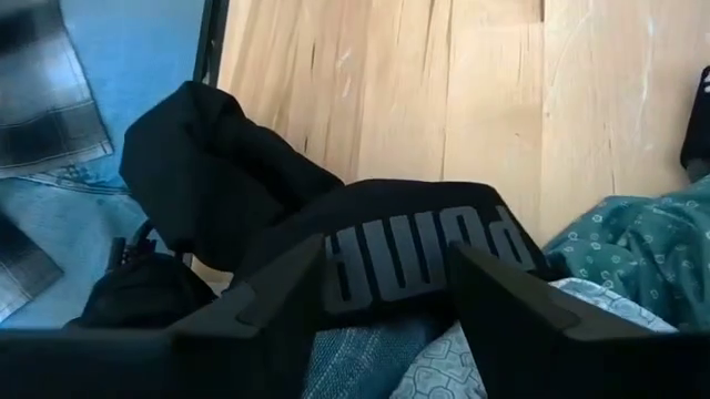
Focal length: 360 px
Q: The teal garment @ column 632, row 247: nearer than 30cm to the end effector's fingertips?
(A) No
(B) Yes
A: B
